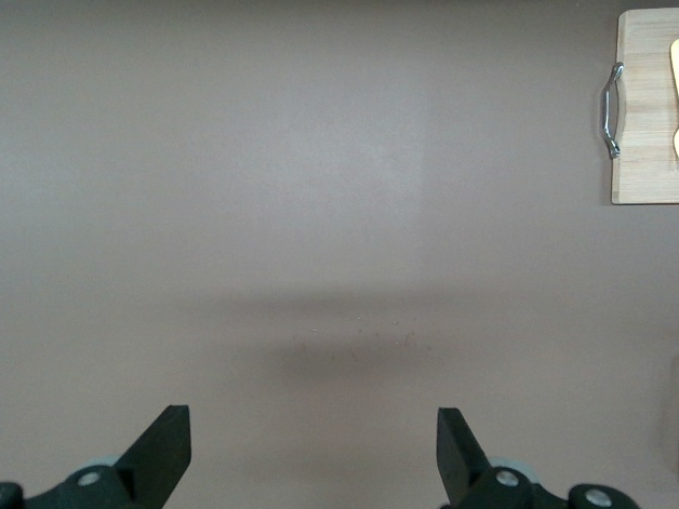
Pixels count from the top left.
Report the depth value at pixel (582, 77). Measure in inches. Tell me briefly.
21.2 inches, roughly.

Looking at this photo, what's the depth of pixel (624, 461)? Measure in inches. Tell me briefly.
About 23.0 inches from the camera.

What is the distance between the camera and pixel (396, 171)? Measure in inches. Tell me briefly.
Its depth is about 21.8 inches.

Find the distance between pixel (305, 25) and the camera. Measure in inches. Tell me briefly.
21.2 inches, roughly.

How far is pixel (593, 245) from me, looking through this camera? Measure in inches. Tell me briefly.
Maybe 22.0 inches.

